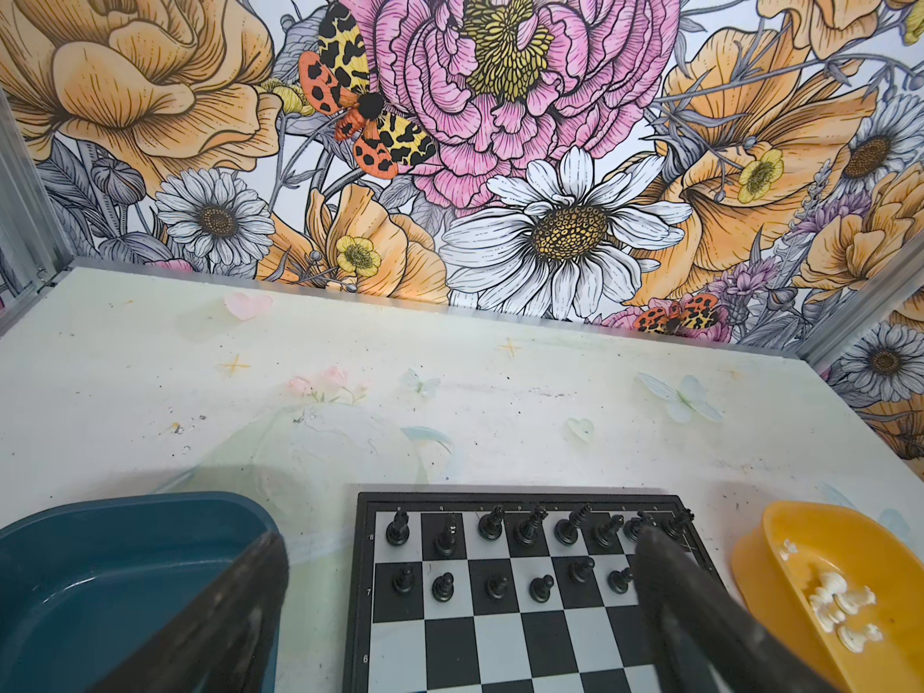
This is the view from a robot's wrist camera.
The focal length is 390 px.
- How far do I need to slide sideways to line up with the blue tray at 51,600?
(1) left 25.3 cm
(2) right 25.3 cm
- (1)
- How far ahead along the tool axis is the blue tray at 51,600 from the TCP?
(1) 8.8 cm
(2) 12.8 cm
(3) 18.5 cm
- (1)
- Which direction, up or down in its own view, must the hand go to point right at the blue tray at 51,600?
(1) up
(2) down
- (2)
